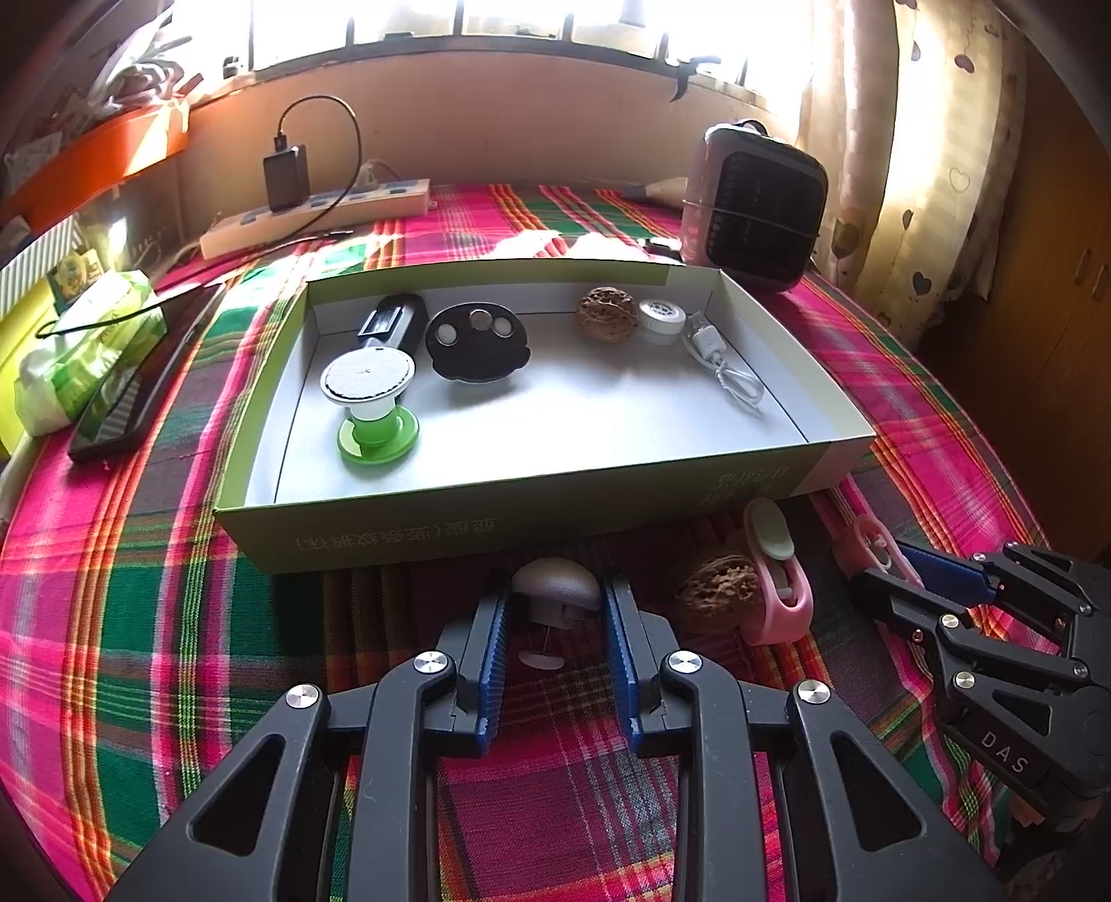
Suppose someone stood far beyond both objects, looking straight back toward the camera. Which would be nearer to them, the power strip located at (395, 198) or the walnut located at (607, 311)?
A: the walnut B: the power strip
B
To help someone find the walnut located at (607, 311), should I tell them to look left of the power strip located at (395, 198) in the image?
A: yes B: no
B
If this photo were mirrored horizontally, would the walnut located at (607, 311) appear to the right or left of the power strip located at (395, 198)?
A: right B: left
B
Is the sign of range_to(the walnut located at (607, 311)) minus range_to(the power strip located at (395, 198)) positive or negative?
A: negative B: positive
A
